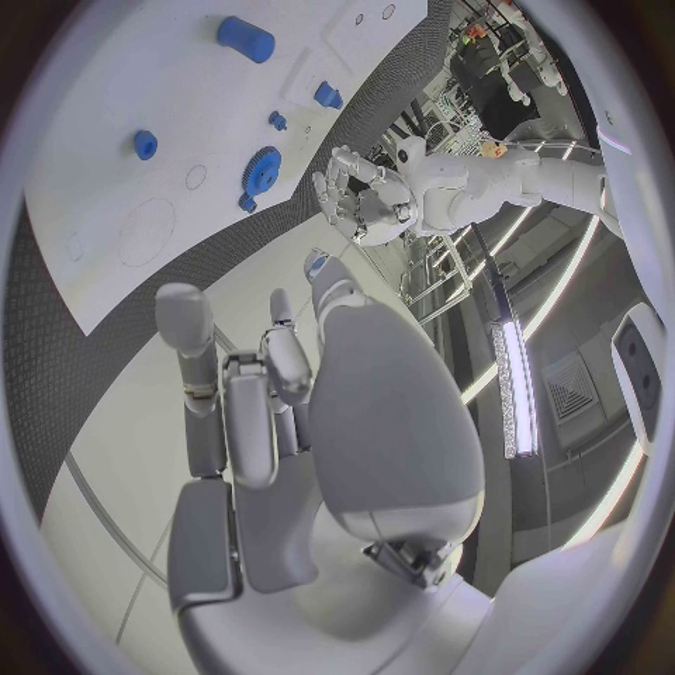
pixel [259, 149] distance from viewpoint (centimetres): 18
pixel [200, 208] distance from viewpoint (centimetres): 17
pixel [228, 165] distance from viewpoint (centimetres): 16
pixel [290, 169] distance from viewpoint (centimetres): 27
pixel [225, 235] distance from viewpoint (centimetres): 26
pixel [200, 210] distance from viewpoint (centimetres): 17
